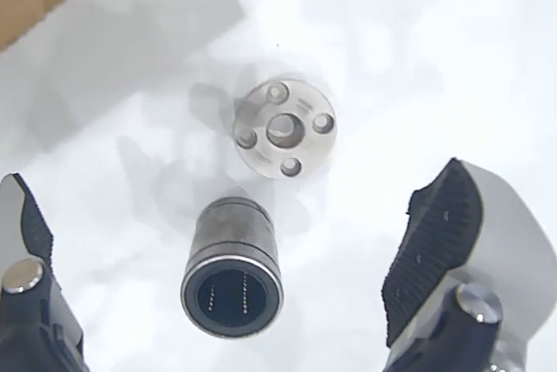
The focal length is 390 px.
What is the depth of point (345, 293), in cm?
26.6
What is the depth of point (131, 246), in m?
0.268
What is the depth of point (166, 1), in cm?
21.7
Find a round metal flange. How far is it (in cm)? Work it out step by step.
Position in the image: (284, 127)
Edges: (234, 128), (336, 128)
Size in pixels = 336 - 234 = 102 px
Physical size ~ 5.7 cm
Depth = focal length * physical size / size in pixels = 390 * 5.7 / 102 = 21.8 cm
